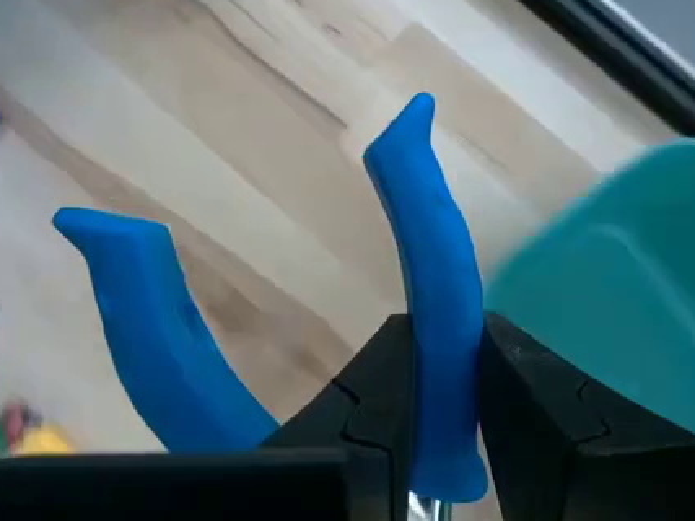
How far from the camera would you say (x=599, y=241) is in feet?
0.90

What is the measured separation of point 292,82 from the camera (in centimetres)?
28.6

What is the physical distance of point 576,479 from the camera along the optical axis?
0.191 feet

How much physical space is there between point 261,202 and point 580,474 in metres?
0.23

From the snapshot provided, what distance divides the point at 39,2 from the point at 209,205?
141mm

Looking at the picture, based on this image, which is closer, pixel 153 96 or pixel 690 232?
pixel 690 232

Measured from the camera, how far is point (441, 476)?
0.09 m

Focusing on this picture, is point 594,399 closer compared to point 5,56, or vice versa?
point 594,399

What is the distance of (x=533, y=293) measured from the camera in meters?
0.27

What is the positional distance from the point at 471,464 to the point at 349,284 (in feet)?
0.58

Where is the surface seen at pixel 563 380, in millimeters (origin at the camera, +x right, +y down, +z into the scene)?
(31, 17, 74)

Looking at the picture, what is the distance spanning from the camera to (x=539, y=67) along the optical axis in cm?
29.2

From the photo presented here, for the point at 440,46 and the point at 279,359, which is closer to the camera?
the point at 279,359

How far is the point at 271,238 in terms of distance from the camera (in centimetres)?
27.2

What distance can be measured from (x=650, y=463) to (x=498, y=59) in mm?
286

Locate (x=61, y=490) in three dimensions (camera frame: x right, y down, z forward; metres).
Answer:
(-0.018, 0.015, 0.036)

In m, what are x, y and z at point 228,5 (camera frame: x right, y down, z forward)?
(-0.064, -0.138, 0.292)

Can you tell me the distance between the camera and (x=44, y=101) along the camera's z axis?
280mm

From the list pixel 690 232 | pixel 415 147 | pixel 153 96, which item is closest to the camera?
pixel 415 147

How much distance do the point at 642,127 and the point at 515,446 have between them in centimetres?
27.5

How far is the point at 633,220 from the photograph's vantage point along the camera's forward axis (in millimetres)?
269

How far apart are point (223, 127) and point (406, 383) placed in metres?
0.23

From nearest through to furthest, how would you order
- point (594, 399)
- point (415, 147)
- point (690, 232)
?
point (594, 399) < point (415, 147) < point (690, 232)
